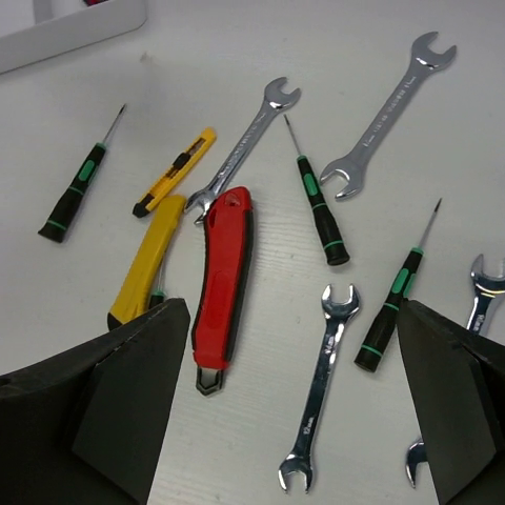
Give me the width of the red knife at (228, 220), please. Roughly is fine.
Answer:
3cm
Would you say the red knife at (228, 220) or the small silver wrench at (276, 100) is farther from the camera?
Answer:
the small silver wrench
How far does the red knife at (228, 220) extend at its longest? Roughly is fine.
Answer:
16cm
